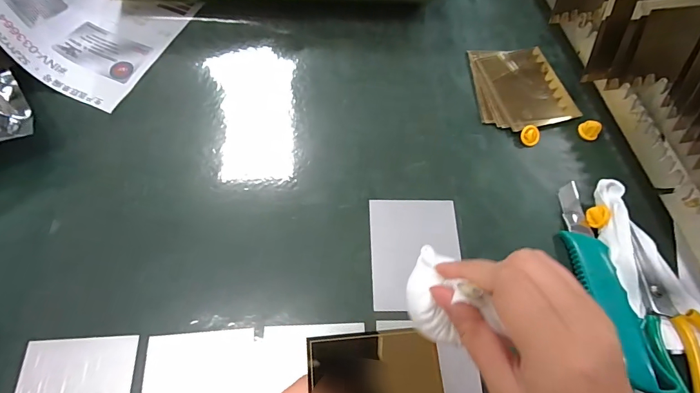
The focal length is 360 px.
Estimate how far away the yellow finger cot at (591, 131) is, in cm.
37.9
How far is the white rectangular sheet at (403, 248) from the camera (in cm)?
32.2
